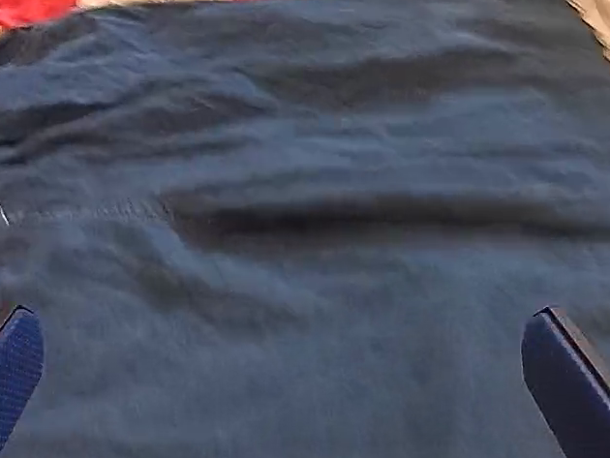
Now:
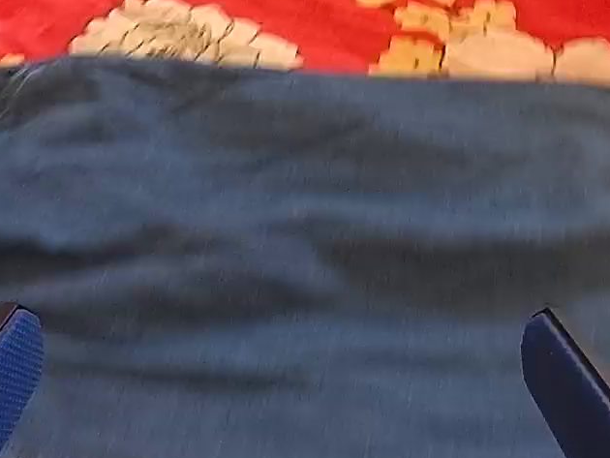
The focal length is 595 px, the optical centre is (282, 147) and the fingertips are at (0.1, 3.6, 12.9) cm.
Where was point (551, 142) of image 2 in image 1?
[412, 13]
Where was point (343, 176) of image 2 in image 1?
[268, 48]
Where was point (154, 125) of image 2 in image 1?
[138, 41]
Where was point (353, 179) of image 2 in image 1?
[275, 48]
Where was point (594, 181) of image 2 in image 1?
[442, 26]
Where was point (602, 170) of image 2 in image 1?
[449, 21]
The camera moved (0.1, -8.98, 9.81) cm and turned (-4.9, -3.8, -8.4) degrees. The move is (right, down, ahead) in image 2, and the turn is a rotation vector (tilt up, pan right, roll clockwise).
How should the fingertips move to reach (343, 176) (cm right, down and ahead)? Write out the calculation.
Same point in image 1: (268, 48)
Lens distortion: small
With the camera's turn undone = (268, 48) rotated by (4.9, 3.8, 8.4) degrees = (326, -3)
Parallax in y = -3 − 176 = -179 px
Pixels from centre = -3 − 147 = -150 px
Depth = (focal length × move down − pixels from centre × move ahead) / parallax = (595 × (-8.98) − (-150) × 9.81) / (-179) = (-5343.1 − (-1471.5)) / (-179) = -3871.6 / (-179) = 21.6 cm
Right of the camera = (x − centre x) × depth / focal length = (343 − 282) × 21.6 / 595 = 2.2 cm
Down from the camera = (y − centre y) × depth / focal length = (176 − 147) × 21.6 / 595 = 1.1 cm
From the fingertips = (right, down, depth) − fingertips = (2.2, 1.1, 21.6) − (0.1, 3.6, 12.9) = (2.1, -2.5, 8.7) cm
Between the fingers? no
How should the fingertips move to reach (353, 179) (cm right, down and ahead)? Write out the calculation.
Same point in image 1: (275, 48)
Lens distortion: small
With the camera's turn undone = (275, 48) rotated by (4.9, 3.8, 8.4) degrees = (333, -2)
Parallax in y = -2 − 179 = -181 px
Pixels from centre = -2 − 147 = -149 px
Depth = (focal length × move down − pixels from centre × move ahead) / parallax = (595 × (-8.98) − (-149) × 9.81) / (-181) = (-5343.1 − (-1461.69)) / (-181) = -3881.41 / (-181) = 21.4 cm
Right of the camera = (x − centre x) × depth / focal length = (353 − 282) × 21.4 / 595 = 2.6 cm
Down from the camera = (y − centre y) × depth / focal length = (179 − 147) × 21.4 / 595 = 1.2 cm
From the fingertips = (right, down, depth) − fingertips = (2.6, 1.2, 21.4) − (0.1, 3.6, 12.9) = (2.5, -2.4, 8.5) cm
Between the fingers? no
